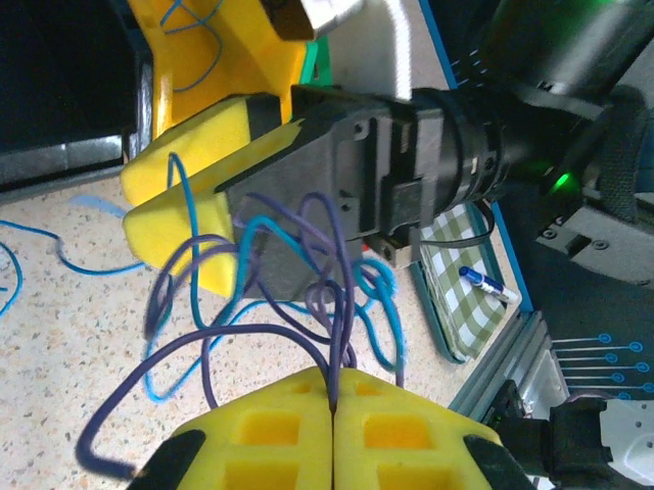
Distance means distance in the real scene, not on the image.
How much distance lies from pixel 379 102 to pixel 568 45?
0.08 metres

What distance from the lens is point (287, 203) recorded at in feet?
0.38

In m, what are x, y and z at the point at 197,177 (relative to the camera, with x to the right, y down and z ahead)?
(-0.040, -0.021, 0.122)

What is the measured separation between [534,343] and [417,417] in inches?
27.89

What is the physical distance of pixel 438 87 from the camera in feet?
2.08

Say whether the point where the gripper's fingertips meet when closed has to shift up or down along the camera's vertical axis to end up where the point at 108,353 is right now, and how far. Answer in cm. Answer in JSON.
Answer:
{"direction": "down", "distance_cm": 2.7}

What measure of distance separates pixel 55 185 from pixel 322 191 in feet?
0.50

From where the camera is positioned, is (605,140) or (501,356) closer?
(605,140)

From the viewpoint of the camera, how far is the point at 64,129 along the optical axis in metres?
0.23

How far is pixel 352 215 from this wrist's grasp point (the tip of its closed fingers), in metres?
0.06

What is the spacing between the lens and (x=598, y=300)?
66.4cm

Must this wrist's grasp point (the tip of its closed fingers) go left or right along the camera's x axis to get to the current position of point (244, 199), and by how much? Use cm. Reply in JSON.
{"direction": "left", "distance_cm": 2.4}

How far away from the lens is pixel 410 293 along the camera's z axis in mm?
445

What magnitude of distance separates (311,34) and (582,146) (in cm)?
12.6

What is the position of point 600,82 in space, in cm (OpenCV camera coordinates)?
(10.7, -6.3, 15.3)

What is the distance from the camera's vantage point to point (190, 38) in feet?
1.00

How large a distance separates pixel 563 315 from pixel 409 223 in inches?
27.63

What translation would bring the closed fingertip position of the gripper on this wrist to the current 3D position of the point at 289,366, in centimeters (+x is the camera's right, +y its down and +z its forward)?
(-3.0, 6.1, 21.4)

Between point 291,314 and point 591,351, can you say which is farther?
point 591,351

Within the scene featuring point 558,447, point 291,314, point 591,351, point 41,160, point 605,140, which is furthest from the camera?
point 591,351

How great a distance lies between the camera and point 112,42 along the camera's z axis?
0.636 ft

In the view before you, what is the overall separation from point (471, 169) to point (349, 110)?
72 millimetres

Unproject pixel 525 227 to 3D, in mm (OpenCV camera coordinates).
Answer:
(355, -31, 706)

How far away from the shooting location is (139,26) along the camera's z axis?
19.1 centimetres

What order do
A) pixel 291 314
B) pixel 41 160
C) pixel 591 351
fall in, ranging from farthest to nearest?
pixel 591 351 > pixel 291 314 > pixel 41 160

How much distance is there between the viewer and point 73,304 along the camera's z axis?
8.43 inches

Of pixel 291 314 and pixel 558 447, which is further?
pixel 558 447
